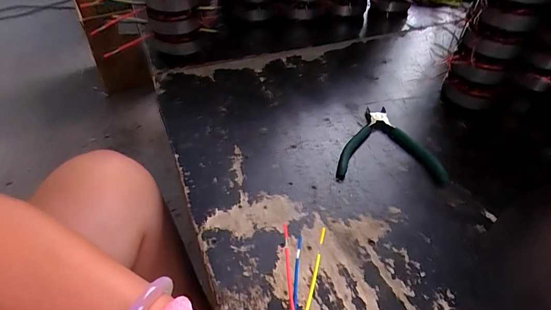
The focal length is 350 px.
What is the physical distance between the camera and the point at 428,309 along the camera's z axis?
0.321m

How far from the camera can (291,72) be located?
1.897 ft

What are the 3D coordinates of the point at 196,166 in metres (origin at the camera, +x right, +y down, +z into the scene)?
(-0.096, 0.014, 0.428)

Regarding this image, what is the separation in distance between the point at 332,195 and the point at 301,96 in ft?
0.632

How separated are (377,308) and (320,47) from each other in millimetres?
465

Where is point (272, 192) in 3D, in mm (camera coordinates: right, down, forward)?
(-3, 44, 410)

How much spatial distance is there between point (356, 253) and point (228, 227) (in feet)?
0.441

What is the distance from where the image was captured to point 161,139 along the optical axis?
1.290 meters

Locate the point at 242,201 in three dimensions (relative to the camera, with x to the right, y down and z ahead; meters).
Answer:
(-0.037, 0.052, 0.392)

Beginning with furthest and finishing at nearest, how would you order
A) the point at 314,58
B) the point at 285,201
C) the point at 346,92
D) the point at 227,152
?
the point at 314,58 → the point at 346,92 → the point at 227,152 → the point at 285,201

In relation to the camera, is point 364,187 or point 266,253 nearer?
point 266,253

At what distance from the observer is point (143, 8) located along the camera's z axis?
0.601m

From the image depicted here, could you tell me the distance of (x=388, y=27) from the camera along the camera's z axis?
0.772 meters

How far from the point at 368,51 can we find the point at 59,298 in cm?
60.1

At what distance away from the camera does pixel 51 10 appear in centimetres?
189.6

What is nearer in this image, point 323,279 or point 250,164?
point 323,279

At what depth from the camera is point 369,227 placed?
38.0 cm

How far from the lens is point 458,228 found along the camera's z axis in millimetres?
388

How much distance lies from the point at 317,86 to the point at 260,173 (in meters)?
0.206

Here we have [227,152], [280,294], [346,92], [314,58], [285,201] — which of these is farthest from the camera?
[314,58]

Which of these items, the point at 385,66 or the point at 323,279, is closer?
the point at 323,279

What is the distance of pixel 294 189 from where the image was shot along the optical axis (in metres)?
0.414
